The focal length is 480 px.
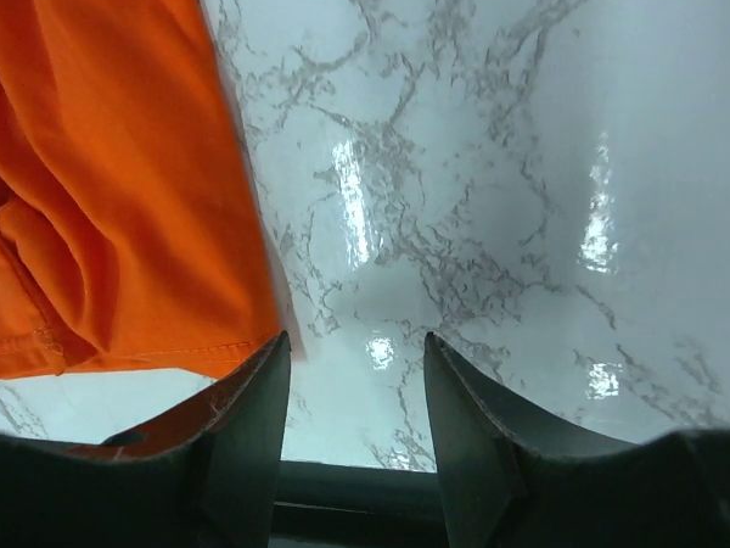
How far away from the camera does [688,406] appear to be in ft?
0.461

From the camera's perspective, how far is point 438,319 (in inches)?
6.20

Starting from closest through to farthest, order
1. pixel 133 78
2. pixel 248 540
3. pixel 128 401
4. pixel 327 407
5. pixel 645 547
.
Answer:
pixel 645 547
pixel 248 540
pixel 133 78
pixel 327 407
pixel 128 401

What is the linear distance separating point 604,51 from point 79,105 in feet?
0.530

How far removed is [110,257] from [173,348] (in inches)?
1.61

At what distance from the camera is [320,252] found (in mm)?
164

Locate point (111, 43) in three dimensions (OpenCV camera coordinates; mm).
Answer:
(-82, -75, 153)

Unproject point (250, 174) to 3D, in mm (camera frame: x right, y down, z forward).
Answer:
(-40, -34, 164)

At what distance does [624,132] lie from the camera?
12.6 cm

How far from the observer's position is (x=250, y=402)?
0.094 m

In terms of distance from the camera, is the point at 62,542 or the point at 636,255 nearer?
the point at 62,542

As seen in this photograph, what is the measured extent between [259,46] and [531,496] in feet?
0.480

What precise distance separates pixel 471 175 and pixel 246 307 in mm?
85

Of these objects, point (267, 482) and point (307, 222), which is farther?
point (307, 222)

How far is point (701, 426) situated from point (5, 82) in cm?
25.2

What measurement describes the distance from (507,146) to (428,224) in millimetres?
32

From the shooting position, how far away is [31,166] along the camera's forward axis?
0.170 metres

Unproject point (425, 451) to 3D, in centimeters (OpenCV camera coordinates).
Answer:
(2.2, 6.5, 17.4)

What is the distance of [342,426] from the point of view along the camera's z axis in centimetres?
18.2

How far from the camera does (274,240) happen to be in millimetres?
169

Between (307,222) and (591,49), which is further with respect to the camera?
(307,222)

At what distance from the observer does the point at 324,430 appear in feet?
0.610

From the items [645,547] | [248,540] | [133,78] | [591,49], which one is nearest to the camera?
[645,547]
